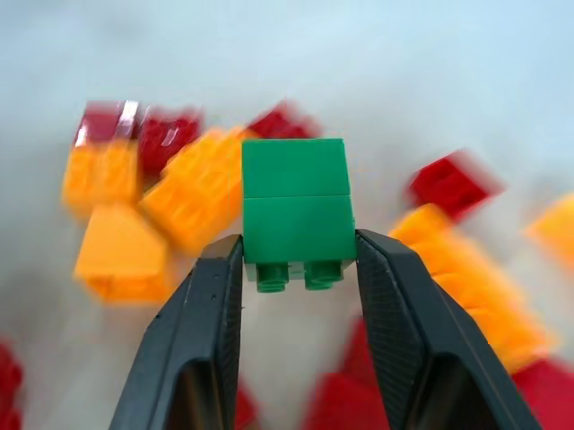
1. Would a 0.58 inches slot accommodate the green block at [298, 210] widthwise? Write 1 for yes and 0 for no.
0
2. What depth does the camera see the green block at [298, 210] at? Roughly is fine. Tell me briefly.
The green block at [298, 210] sits 10 centimetres from the camera.
